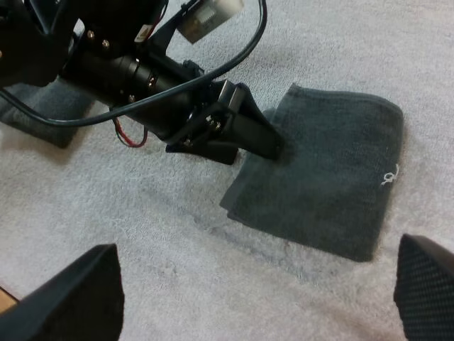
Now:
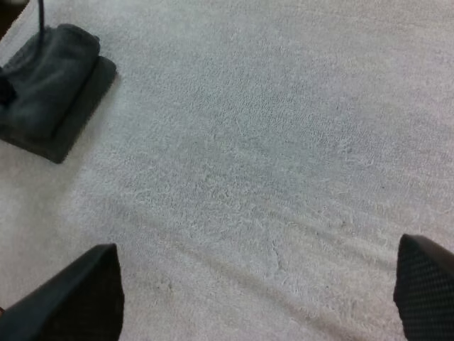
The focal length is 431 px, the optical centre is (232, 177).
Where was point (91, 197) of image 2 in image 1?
[95, 181]
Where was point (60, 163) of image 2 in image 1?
[65, 147]
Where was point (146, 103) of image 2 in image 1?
hidden
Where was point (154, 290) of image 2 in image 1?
[159, 274]
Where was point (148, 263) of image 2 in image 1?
[153, 248]
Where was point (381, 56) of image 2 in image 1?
[389, 39]
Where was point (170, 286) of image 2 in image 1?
[175, 271]
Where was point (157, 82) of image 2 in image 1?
hidden
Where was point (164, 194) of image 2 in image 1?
[169, 179]
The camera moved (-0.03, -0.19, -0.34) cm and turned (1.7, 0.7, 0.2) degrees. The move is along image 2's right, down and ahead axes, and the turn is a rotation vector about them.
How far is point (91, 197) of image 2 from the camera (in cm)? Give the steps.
Same point in image 1: (95, 181)
Lens distortion: small
With the camera's turn undone = (95, 181) rotated by (-1.7, -0.7, -0.2) degrees = (89, 194)
Shift in y = 194 - 197 = -3 px, too small to triangulate
Estimated depth ≈ 51.4 cm
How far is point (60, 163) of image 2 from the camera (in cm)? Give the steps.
Same point in image 1: (65, 147)
Lens distortion: small
With the camera's turn undone = (65, 147) rotated by (-1.7, -0.7, -0.2) degrees = (59, 160)
Shift in y = 160 - 163 = -3 px, too small to triangulate
Estimated depth ≈ 54.7 cm
